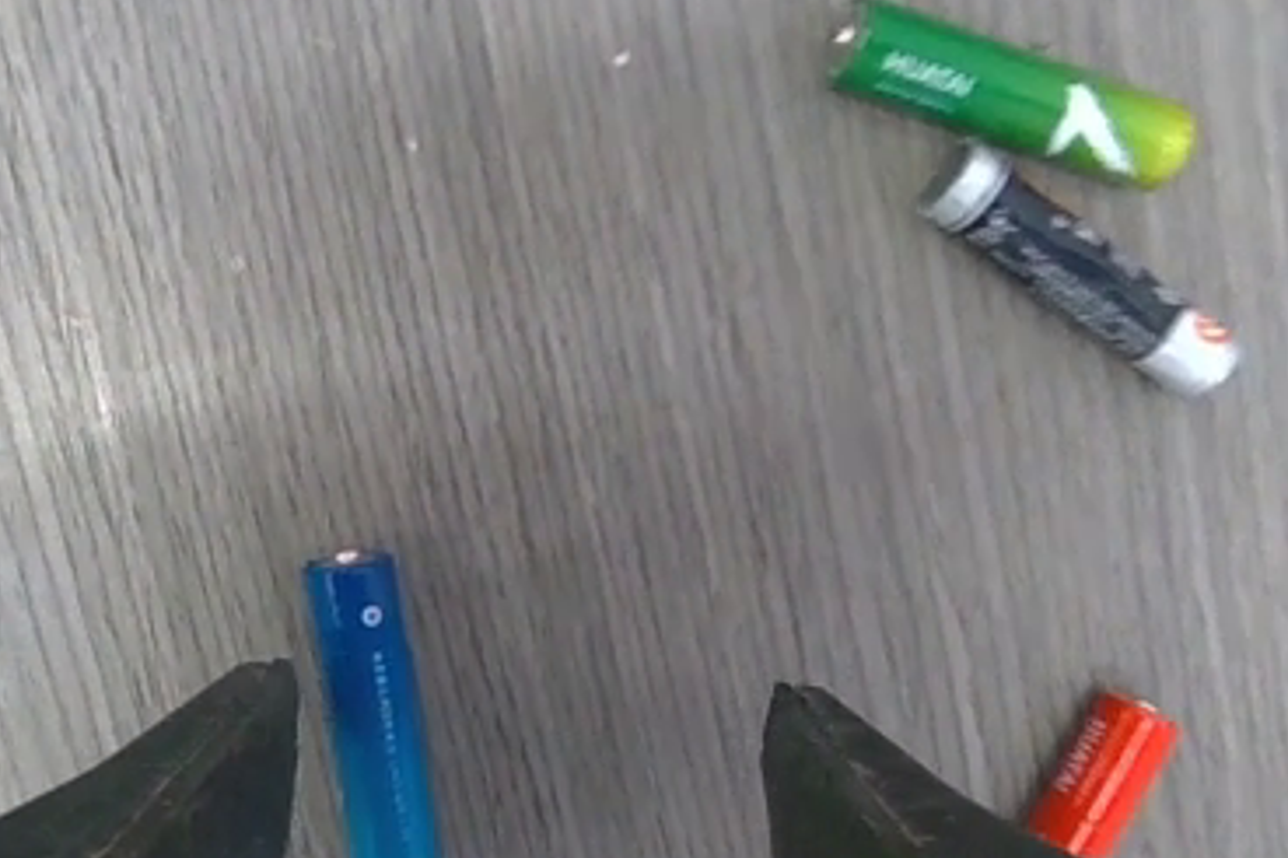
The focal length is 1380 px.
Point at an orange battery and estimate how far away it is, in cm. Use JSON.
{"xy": [1125, 740], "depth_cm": 16.9}
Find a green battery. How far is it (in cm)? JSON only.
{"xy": [901, 57], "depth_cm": 15.1}
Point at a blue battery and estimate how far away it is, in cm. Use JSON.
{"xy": [372, 688], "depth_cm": 15.2}
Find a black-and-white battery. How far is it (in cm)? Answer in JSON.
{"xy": [978, 197], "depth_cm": 15.5}
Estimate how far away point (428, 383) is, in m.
0.157
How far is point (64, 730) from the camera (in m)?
0.156
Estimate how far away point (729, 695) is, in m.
0.169
